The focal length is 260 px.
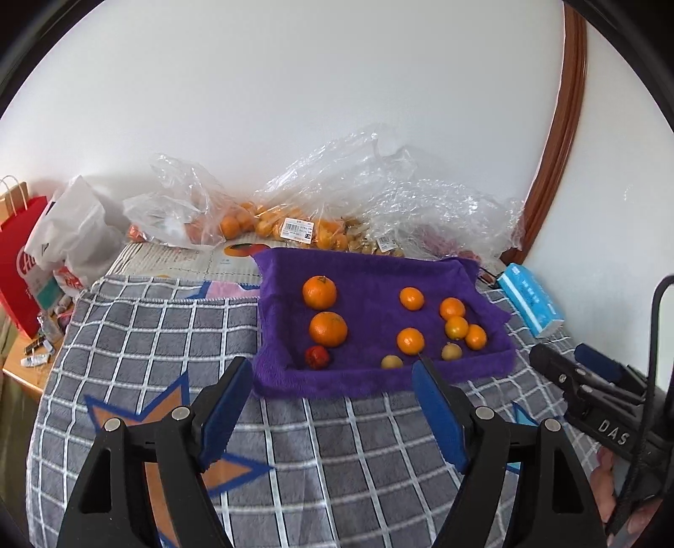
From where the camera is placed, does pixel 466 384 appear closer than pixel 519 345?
Yes

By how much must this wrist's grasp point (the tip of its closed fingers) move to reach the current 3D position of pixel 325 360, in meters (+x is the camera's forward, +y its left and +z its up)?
(0.123, 0.007, -0.033)

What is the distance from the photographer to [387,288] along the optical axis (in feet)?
1.292

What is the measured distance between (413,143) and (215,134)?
1.297 ft

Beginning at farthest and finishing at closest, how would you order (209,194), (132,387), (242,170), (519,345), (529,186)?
1. (529,186)
2. (242,170)
3. (519,345)
4. (209,194)
5. (132,387)

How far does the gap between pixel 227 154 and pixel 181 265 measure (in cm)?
23.7

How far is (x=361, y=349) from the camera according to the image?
295 mm

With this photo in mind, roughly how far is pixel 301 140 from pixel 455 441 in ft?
1.644

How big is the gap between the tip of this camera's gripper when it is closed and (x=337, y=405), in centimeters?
13.1

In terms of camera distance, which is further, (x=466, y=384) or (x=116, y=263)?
(x=116, y=263)

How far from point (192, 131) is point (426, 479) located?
62.6 cm

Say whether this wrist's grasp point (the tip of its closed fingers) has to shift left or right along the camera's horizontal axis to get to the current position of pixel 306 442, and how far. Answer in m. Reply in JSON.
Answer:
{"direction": "left", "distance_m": 0.023}

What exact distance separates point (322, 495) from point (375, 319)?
22.6 cm

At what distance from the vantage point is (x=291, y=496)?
15.9 cm

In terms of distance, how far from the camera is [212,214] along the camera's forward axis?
11.25 inches

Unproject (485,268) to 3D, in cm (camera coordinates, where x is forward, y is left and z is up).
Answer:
(50.5, -33.9, 5.4)

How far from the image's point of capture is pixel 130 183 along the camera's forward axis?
1.290 ft

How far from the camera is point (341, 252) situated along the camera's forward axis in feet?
1.265

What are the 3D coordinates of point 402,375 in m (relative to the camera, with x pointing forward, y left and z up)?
(0.245, -0.070, -0.083)

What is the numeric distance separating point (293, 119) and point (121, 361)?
0.467m

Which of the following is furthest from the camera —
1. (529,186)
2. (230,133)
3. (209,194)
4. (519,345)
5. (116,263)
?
(529,186)

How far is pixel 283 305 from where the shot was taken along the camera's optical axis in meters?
0.287

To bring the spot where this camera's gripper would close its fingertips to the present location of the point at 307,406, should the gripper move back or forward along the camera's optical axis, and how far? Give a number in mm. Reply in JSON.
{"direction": "forward", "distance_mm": 100}

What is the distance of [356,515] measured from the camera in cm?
15.2

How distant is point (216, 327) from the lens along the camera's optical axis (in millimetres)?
277

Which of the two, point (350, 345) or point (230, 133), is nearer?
point (350, 345)

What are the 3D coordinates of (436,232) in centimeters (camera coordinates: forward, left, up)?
(43.8, -18.8, 11.1)
